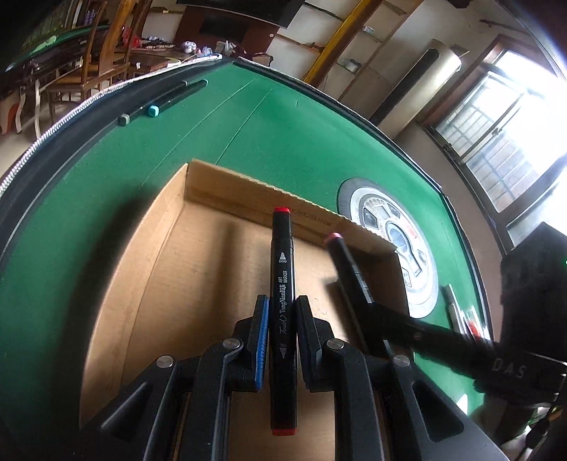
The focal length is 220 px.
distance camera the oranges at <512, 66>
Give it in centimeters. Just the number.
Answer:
No oranges in this image.
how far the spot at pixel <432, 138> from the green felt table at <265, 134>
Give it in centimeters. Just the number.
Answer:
197.8
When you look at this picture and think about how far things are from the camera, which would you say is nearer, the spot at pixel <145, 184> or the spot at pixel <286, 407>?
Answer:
spot at pixel <286, 407>
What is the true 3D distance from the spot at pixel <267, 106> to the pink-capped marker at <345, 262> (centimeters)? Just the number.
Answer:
31.0
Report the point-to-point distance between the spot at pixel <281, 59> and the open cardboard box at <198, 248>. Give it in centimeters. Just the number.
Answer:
241.7
